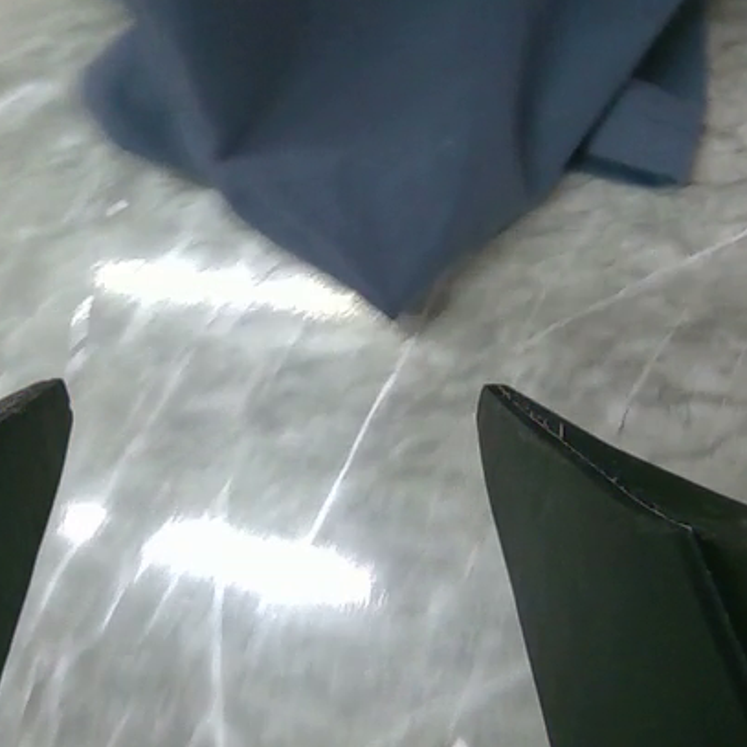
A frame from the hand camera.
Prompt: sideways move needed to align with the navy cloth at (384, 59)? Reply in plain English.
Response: With respect to the gripper tips, the lateral displacement of the navy cloth at (384, 59) is 3.1 centimetres right.

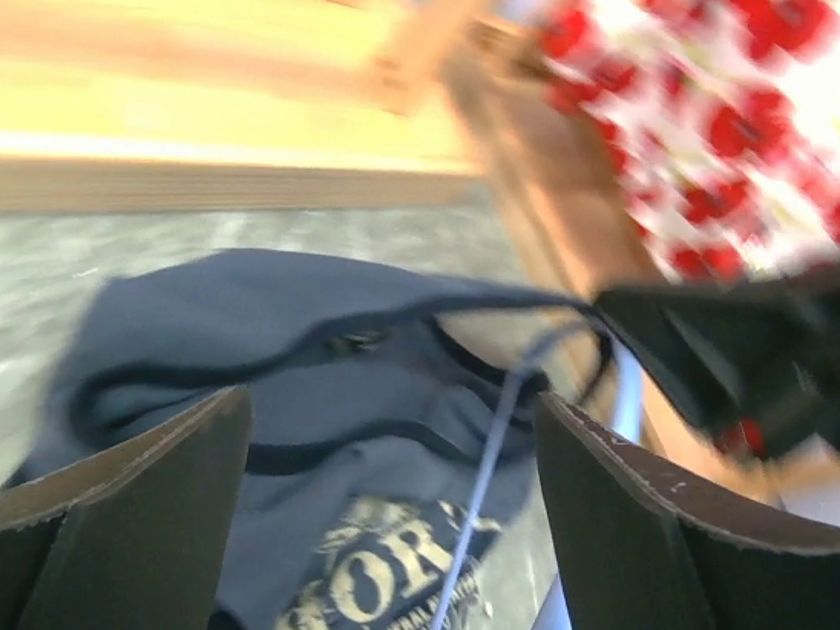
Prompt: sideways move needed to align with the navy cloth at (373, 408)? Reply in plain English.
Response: With respect to the gripper tips, the lateral displacement of the navy cloth at (373, 408) is 2.0 centimetres left.

